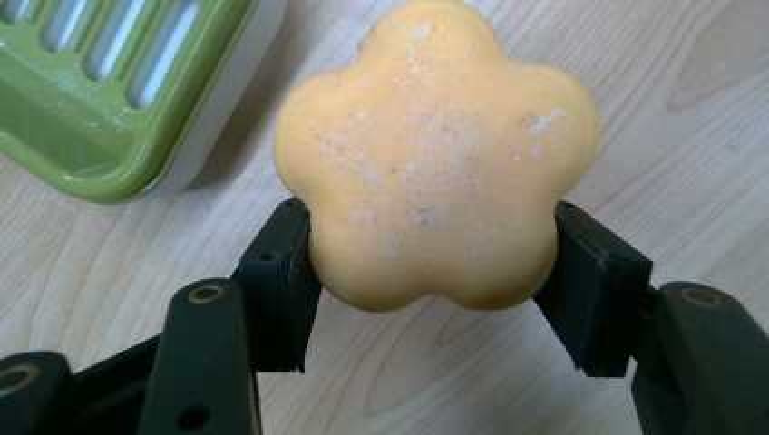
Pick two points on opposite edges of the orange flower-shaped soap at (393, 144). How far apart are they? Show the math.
Physical span: about 6.1 cm
Opposite edges: (303, 81), (553, 256)
Span in the image = sqrt((553 - 303)^2 + (256 - 81)^2) = 305 px
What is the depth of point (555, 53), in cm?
12.6
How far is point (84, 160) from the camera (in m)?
0.12
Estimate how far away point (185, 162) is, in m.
0.12
